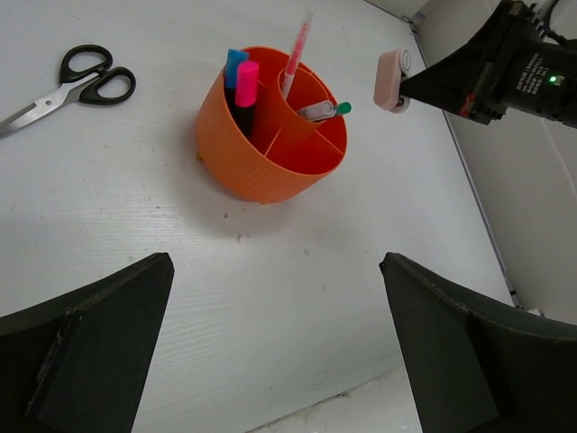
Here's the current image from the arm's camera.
Measure how far the pink pen at column 297, row 45 and the blue-capped highlighter at column 234, row 62 are from each other. (Unit: millimeters)
57
the depth at the pink pen at column 297, row 45? (Unit: millimeters)
312
which of point column 221, row 417 and point column 402, row 319 does the camera see from farther away
point column 221, row 417
Estimate how far from the lens the pink-capped highlighter at column 247, row 77 is. (Unit: millimeters)
300
What's the distance to the blue-capped highlighter at column 234, row 62 from the camera position? (Unit: millimeters)
311
